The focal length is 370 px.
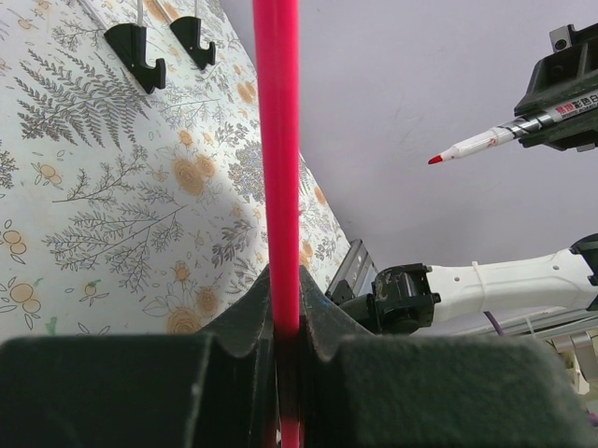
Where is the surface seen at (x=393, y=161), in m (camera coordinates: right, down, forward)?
(0.206, -0.132, 0.737)

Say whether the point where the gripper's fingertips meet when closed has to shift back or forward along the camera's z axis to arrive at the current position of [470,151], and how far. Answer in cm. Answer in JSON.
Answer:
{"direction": "forward", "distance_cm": 3.5}

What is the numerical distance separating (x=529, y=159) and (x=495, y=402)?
77.2 centimetres

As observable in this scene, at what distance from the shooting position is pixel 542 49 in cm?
59.8

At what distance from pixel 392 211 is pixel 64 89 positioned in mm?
626

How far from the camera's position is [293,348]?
0.089 metres

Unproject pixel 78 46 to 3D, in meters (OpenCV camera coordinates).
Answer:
(-0.202, -0.173, 0.344)

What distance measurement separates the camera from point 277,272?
77mm

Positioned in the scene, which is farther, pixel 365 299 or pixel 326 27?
pixel 326 27

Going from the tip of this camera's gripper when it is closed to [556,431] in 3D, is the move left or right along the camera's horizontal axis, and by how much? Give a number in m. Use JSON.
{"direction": "right", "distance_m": 0.022}

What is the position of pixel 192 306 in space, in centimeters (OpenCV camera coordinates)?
(-8.9, 7.2, 33.2)

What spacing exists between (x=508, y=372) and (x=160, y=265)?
31.9 cm

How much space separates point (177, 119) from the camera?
1.409 ft

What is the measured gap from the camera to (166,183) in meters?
0.369

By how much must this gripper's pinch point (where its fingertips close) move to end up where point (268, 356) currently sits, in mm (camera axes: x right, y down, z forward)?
(-4, 11, -67)

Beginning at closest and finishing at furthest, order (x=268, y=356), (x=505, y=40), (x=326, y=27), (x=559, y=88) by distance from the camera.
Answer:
1. (x=268, y=356)
2. (x=559, y=88)
3. (x=505, y=40)
4. (x=326, y=27)

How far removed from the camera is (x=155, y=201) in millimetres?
346

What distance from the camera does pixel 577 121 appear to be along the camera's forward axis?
17.9 centimetres

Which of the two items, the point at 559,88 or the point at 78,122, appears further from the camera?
the point at 78,122

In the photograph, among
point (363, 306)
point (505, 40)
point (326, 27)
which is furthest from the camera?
point (326, 27)

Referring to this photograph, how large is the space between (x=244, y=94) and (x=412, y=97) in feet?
1.031

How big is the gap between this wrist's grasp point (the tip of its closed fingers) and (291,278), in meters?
0.071

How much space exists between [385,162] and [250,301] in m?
0.689

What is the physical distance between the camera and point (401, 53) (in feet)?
2.187

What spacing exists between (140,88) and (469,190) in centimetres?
61.0

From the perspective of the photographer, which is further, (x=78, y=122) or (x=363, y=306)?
(x=363, y=306)

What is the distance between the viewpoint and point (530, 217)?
70.1 centimetres
